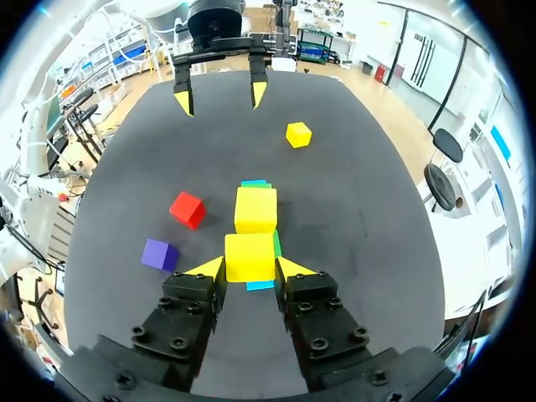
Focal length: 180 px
Someone ordered these by distance from the lens, farthest first: the red cube at pixel (188, 209), then the yellow cube at pixel (249, 255). Is that wrong or correct?
=> correct
If this camera image were flipped horizontally once, which side of the purple cube at pixel (161, 255) would the yellow cube at pixel (249, 255) be on: right or left?
=> left
Imagine a barrier running down the left edge of the frame. Which would be nearer to it sideways, the purple cube at pixel (161, 255) or the yellow cube at pixel (249, 255)?
=> the purple cube
If the purple cube at pixel (161, 255) and the yellow cube at pixel (249, 255) swapped places, would the purple cube at pixel (161, 255) look smaller to the camera afterward?
=> no
